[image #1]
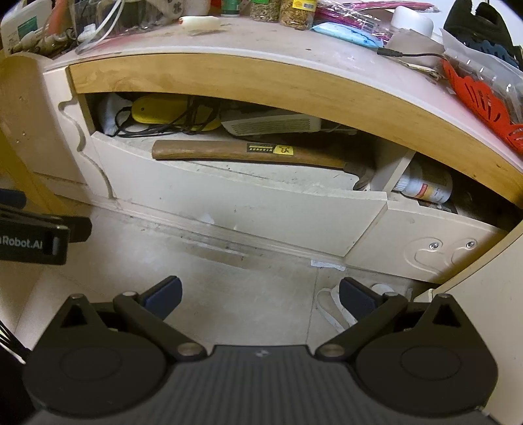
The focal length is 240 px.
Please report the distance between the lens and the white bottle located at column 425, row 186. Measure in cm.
I'd say 31.1cm.
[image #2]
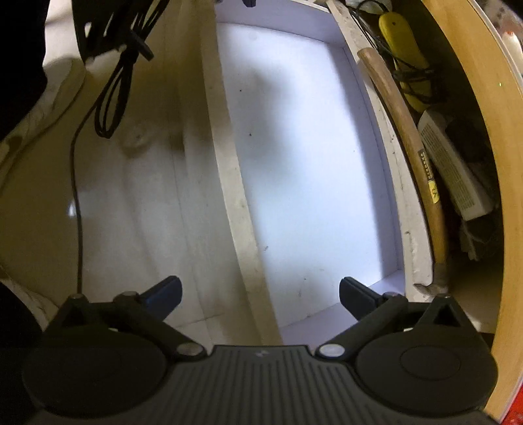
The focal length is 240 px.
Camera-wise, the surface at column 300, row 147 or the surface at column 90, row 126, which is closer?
The surface at column 90, row 126 is closer.
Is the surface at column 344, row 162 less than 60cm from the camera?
Yes
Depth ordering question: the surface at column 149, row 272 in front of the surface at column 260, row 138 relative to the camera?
Yes
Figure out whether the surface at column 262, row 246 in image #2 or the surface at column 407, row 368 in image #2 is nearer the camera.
It looks like the surface at column 407, row 368 in image #2 is nearer.
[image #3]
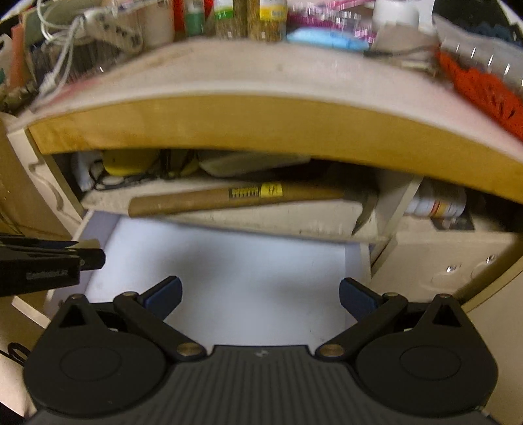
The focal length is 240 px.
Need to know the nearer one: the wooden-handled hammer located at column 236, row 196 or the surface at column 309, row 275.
Closer: the wooden-handled hammer located at column 236, row 196
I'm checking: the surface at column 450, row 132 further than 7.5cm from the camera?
Yes
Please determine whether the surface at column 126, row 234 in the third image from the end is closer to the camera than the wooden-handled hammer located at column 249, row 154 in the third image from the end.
No
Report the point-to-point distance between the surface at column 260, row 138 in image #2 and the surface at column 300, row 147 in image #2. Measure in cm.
~6.8cm
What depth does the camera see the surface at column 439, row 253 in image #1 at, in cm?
I'd estimate 32.7cm.
